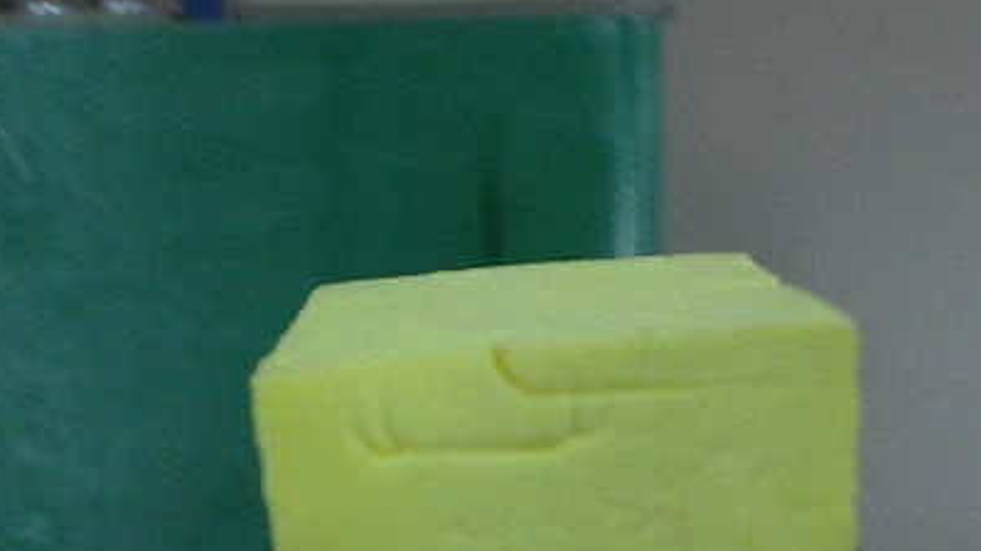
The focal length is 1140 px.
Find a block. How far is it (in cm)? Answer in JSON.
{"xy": [564, 483], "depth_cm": 10.9}
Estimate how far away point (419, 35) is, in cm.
20.6
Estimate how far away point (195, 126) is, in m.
0.205
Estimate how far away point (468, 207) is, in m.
0.209
